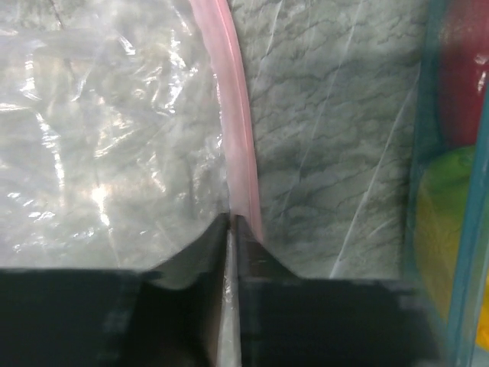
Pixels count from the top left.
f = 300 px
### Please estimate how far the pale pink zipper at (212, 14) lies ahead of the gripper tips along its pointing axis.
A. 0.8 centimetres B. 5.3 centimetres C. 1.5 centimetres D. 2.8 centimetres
B.

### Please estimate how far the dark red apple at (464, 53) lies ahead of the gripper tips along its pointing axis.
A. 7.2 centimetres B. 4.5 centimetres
B.

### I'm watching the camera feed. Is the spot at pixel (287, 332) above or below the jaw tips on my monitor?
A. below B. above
A.

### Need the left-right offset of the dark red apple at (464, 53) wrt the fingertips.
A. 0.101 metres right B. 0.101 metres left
A.

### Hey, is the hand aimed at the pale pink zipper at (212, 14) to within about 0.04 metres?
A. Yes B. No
B.

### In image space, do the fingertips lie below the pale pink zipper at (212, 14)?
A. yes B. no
A.

